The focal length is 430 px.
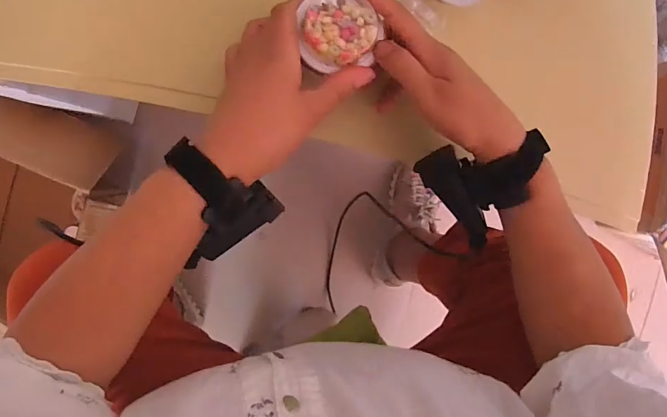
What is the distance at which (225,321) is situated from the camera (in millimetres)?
763

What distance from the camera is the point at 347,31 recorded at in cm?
28.8

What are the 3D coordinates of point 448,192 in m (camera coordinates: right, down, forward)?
(0.093, -0.013, 0.340)

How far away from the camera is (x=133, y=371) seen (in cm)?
33.5

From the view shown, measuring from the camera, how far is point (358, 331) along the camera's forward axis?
1.660 ft

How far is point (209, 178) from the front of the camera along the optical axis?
0.876 feet

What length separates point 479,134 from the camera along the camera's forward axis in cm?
28.8

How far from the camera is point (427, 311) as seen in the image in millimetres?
814

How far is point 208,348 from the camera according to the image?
442mm

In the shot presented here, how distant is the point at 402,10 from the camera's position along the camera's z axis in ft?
0.958

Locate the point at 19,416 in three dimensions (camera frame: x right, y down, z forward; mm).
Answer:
(-176, 123, 178)

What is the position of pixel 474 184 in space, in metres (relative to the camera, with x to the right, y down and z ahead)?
(0.110, -0.018, 0.322)

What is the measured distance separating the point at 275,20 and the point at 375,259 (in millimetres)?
551
